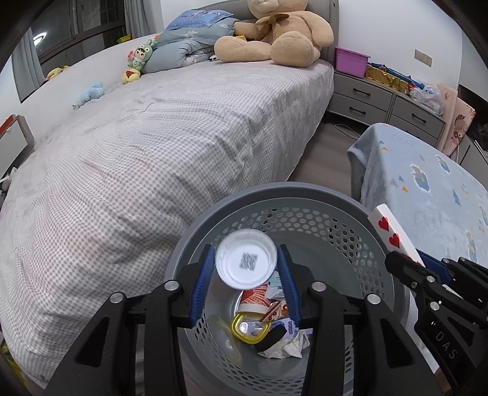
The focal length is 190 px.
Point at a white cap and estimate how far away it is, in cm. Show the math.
Position in the image: (246, 256)
Edges: (246, 228), (246, 289)
Apparent size = 289 - 228 = 61 px
Physical size ≈ 4.0 cm
Depth = focal length * physical size / apparent size = 190 * 4.0 / 61 = 12.5 cm
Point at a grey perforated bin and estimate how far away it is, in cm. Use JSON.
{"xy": [326, 231], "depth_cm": 25.6}
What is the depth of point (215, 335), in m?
0.217
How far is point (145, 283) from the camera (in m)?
0.215
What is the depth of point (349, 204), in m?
0.207
